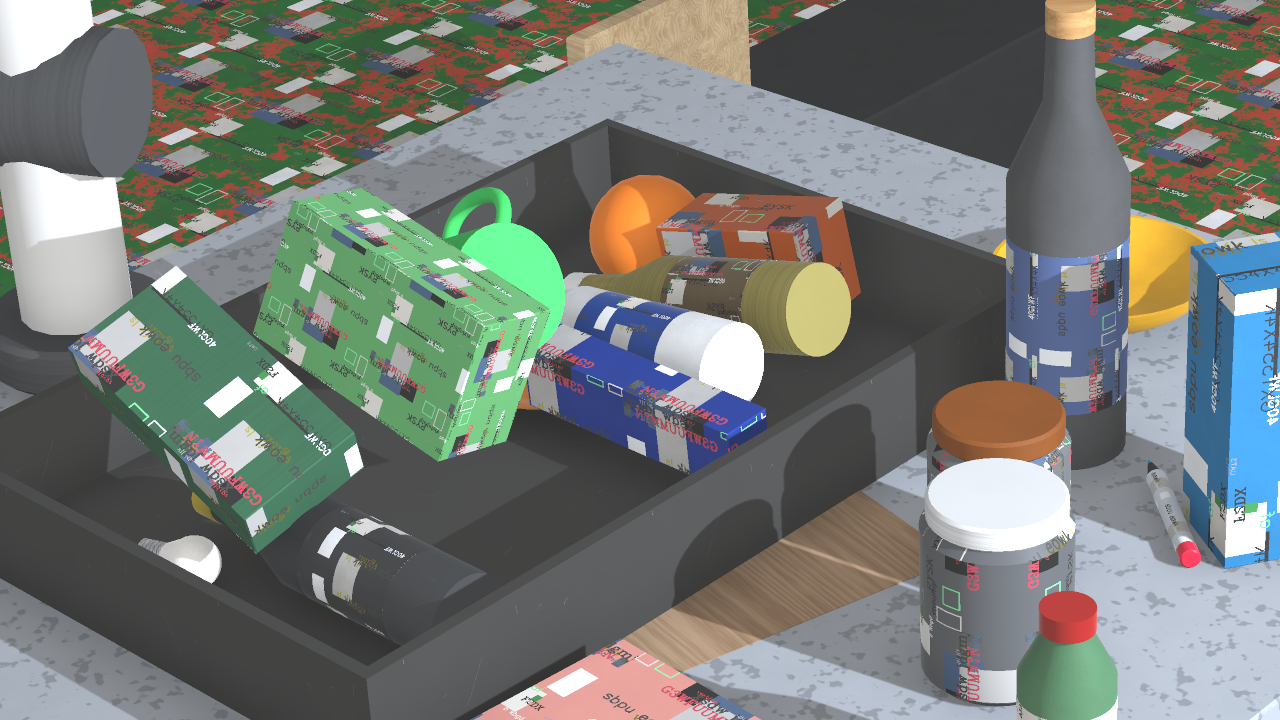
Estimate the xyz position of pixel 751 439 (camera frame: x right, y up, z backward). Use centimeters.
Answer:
(6.7, -4.8, -195.7)

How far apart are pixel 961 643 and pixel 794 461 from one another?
0.21 metres

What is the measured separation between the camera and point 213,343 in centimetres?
196.3

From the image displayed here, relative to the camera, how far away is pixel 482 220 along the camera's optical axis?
90.38 inches

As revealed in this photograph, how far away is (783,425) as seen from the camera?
6.462 feet

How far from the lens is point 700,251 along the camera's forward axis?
2.20 meters

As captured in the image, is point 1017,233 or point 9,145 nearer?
point 1017,233

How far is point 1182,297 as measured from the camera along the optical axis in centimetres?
222.5

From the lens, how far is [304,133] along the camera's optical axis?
4.68 m

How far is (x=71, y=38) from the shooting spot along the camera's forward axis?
6.949ft

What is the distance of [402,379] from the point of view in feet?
6.49

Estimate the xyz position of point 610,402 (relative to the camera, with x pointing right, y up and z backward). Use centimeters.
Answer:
(-1.9, -2.7, -204.9)

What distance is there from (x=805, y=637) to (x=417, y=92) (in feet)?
9.74

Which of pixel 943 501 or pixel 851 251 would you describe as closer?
pixel 943 501

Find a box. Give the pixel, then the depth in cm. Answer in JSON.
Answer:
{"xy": [639, 402], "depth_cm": 202.8}

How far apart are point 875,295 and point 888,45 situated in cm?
204.9

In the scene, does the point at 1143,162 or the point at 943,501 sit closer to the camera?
the point at 943,501

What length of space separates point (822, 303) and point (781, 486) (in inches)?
5.88
